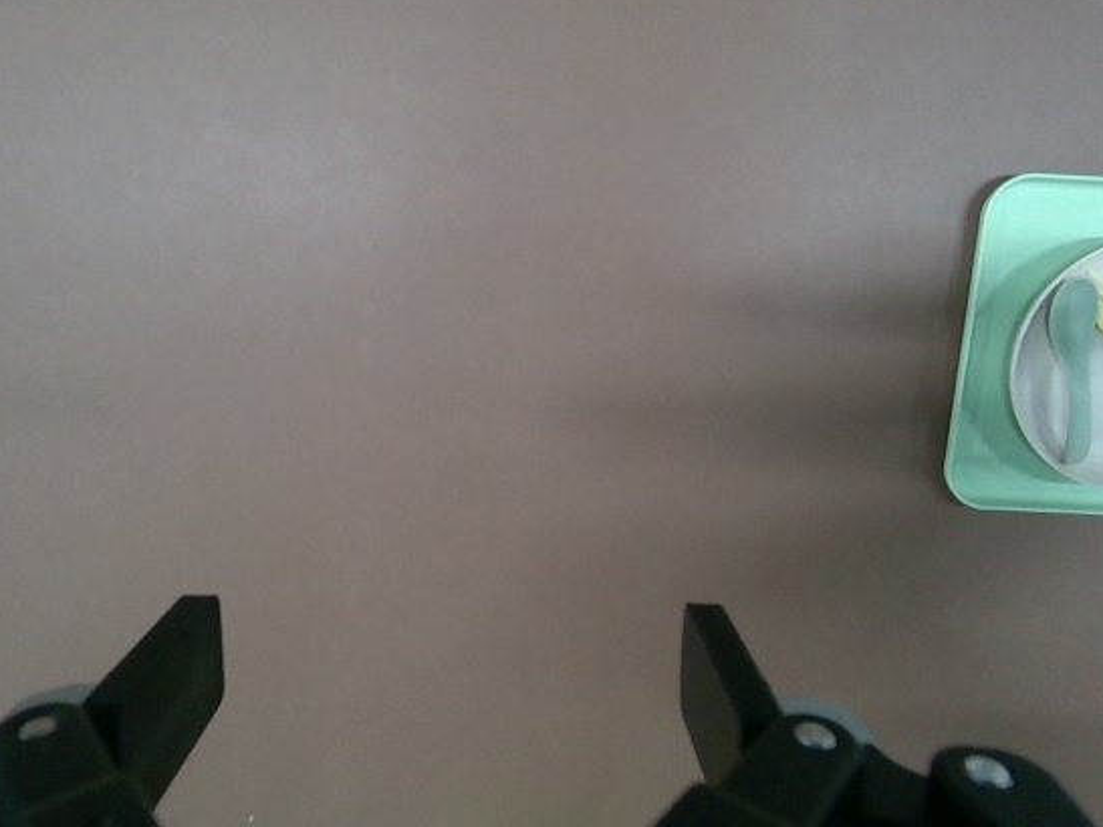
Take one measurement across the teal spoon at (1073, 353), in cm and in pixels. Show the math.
Physical size ≈ 14.6 cm
Opposite edges: (1073, 279), (1073, 462)
Size in the image = 462 - 279 = 183 px
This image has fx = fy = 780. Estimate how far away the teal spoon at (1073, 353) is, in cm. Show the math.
Distance from the camera = focal length * physical size / size in the image = 780 * 14.6 / 183 = 62.2 cm
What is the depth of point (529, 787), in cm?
67.8
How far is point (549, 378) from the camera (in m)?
0.622
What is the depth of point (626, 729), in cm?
66.9
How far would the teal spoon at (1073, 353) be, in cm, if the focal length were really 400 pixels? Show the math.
Distance from the camera = focal length * physical size / size in the image = 400 * 14.6 / 183 = 31.9 cm
